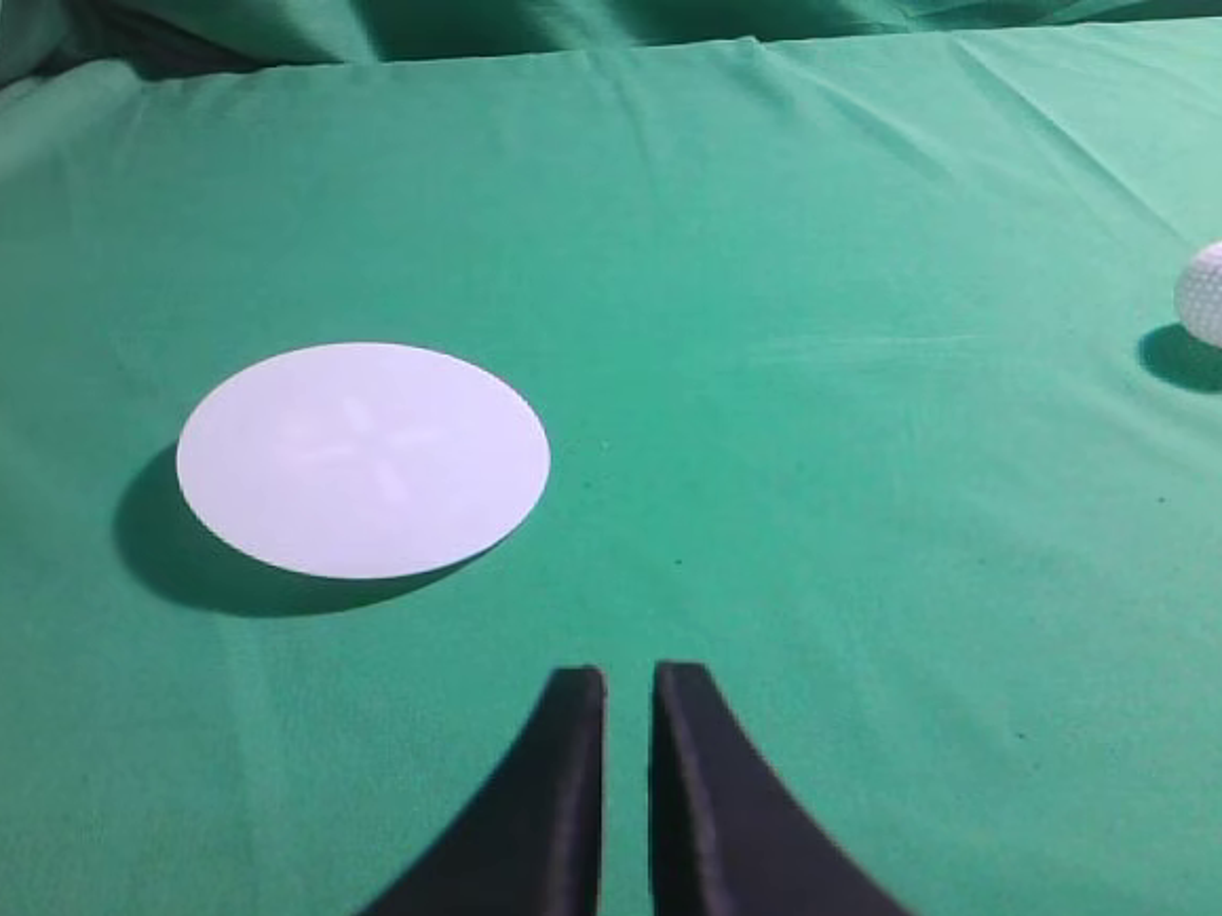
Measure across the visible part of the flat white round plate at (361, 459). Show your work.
Real size ~ 11.8 cm
Edges: (176, 461), (549, 461)
Size in pixels = 549 - 176 = 373 px
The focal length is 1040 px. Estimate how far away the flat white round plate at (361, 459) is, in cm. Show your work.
Distance from the camera = focal length * real size / size in pixels = 1040 * 11.8 / 373 = 32.9 cm
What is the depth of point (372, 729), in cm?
26.7
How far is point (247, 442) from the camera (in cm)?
34.0
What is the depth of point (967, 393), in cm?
37.8
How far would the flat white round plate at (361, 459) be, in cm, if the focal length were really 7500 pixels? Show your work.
Distance from the camera = focal length * real size / size in pixels = 7500 * 11.8 / 373 = 237.3 cm
